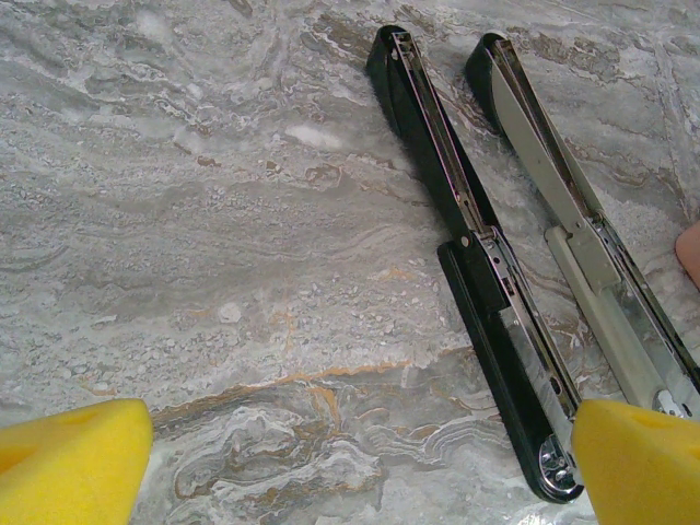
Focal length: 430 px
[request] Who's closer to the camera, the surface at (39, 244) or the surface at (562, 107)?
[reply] surface at (39, 244)
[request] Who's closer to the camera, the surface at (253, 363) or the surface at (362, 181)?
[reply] surface at (253, 363)
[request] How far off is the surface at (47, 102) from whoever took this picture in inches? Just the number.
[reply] 8.4
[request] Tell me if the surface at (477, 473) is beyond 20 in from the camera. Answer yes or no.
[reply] No.
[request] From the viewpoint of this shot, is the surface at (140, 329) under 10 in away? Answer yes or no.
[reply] Yes.
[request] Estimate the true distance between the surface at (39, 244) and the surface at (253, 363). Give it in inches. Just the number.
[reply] 4.3
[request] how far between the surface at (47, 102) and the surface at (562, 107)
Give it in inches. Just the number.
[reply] 13.4
